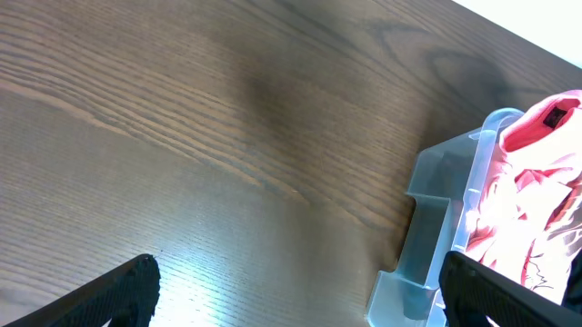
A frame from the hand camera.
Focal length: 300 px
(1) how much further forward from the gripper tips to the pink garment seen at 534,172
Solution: Estimated 15.1 centimeters.
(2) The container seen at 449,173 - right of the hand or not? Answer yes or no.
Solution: yes
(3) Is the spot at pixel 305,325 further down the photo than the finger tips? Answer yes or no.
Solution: Yes.
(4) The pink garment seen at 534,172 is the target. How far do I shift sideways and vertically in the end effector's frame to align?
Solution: Go 20.7 centimeters right and 4.4 centimeters down.
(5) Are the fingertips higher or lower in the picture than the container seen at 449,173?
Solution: In the picture, the fingertips appear lower than the container seen at 449,173.
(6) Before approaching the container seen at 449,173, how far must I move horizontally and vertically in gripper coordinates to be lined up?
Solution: You'd move 17.2 centimeters right and 7.8 centimeters down.
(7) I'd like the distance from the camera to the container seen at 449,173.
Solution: Maybe 32.1 centimeters.
